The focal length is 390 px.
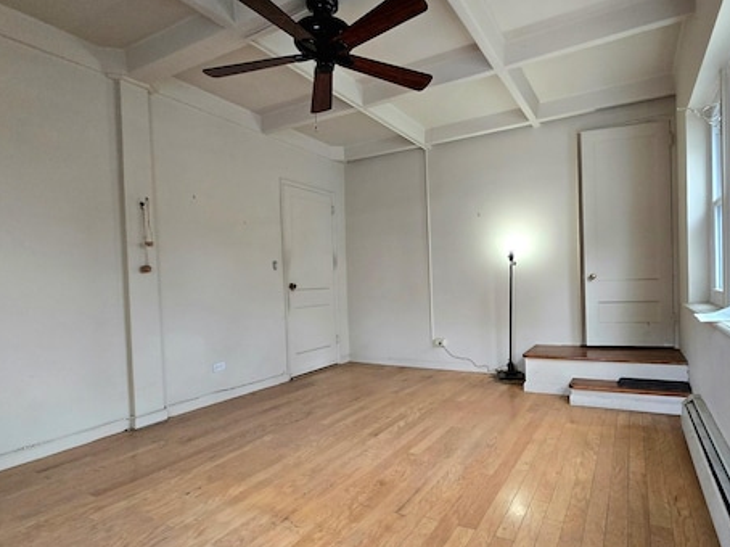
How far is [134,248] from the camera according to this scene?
11.1 feet

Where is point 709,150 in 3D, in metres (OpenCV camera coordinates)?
(2.49, -0.89, 2.59)

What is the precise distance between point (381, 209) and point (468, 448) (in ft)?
11.2

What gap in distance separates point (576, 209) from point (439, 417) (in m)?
2.58

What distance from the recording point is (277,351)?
4.53 m

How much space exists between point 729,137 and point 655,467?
1905 mm

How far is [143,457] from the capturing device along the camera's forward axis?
2.73 m

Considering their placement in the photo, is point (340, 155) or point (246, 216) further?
point (340, 155)

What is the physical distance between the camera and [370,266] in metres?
5.35

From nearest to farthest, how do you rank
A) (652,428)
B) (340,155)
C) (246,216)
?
(652,428)
(246,216)
(340,155)

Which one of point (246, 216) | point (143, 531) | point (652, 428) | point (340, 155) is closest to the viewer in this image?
point (143, 531)

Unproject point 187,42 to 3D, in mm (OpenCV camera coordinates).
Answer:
(-1179, -1565, 2869)

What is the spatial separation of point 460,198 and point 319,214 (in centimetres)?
179

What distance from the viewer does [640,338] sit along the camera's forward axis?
140 inches

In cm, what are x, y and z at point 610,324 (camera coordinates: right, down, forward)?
(249, 51, 370)

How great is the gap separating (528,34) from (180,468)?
3.75 meters

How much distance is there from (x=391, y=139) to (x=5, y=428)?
14.2ft

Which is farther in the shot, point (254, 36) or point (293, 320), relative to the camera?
point (293, 320)

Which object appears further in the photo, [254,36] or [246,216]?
[246,216]

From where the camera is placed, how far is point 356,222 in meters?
5.45

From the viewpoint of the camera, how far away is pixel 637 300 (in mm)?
3572

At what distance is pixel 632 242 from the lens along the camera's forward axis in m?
3.58

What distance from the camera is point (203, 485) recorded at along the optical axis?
7.49 feet
